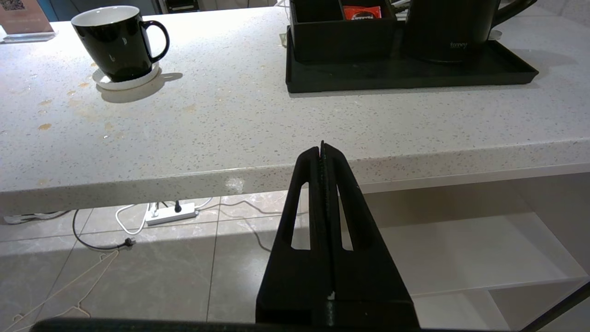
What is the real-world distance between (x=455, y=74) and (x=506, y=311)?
0.80 metres

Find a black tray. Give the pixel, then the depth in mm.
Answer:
(405,75), 444 mm

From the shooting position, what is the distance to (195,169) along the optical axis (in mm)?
309

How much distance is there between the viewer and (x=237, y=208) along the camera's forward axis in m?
1.36

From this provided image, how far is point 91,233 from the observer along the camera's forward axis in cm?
129.2

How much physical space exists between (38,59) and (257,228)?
3.016 ft

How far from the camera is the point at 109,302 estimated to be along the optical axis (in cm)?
107.3

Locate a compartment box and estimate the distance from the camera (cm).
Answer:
(343,39), 46.8 cm

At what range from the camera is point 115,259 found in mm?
1196

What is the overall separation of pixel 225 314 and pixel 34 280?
78.3 cm

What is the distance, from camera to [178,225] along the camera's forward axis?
130.1 centimetres

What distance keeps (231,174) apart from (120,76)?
275 mm

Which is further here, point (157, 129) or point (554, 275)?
point (554, 275)

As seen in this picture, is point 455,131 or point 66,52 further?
point 66,52

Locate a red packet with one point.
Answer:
[361, 12]

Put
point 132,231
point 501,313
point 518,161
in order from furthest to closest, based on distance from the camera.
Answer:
point 132,231
point 501,313
point 518,161

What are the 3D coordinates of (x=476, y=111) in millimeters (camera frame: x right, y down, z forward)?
(229, -72, 373)

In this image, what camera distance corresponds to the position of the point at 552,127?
346 millimetres

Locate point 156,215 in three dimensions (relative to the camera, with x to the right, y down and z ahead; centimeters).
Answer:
(-62.5, 20.9, 132.3)

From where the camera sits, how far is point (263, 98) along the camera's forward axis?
404 millimetres
